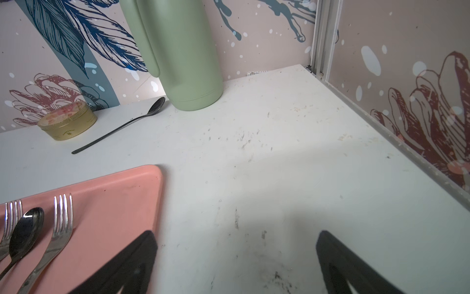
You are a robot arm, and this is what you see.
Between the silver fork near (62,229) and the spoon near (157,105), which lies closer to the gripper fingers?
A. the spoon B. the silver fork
B

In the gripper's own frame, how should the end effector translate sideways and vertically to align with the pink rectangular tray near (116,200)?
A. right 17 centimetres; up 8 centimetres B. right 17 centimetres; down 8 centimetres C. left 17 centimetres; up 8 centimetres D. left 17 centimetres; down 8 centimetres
D

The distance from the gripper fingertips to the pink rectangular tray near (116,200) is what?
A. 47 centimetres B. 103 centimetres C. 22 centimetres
C

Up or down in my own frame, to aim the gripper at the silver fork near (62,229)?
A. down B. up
A

